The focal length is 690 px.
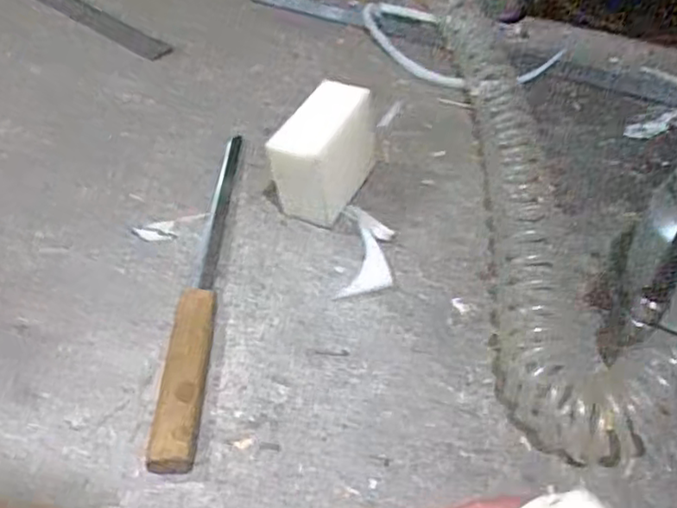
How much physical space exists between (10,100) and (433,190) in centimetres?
60.7

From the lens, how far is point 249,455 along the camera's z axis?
0.518 meters

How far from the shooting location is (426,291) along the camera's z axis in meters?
0.614

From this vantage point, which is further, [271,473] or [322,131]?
[322,131]

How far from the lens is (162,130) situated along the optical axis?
0.806 metres

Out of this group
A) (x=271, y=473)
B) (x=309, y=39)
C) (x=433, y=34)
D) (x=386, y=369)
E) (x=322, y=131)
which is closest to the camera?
(x=271, y=473)

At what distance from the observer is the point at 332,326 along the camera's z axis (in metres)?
0.593

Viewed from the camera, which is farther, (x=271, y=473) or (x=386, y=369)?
(x=386, y=369)

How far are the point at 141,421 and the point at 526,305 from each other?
1.081 ft

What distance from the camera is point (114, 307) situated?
2.078 feet

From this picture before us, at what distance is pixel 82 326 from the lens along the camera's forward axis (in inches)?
24.40

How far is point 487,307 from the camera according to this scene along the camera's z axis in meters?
0.592

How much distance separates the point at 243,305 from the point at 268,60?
609mm

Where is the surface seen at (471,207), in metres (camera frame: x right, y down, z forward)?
(0.135, -0.047, 0.695)

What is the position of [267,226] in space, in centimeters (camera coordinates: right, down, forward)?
(-7.0, -2.7, 68.4)

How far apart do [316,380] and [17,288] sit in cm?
30.8

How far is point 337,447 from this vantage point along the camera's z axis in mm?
517

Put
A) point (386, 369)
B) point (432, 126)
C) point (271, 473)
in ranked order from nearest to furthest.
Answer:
point (271, 473) → point (386, 369) → point (432, 126)

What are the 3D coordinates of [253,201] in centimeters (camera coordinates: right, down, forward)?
(-8.7, -5.4, 70.8)

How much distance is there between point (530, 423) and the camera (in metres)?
0.516

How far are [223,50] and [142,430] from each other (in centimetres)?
77.9

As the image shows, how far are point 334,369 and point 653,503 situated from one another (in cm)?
25.5
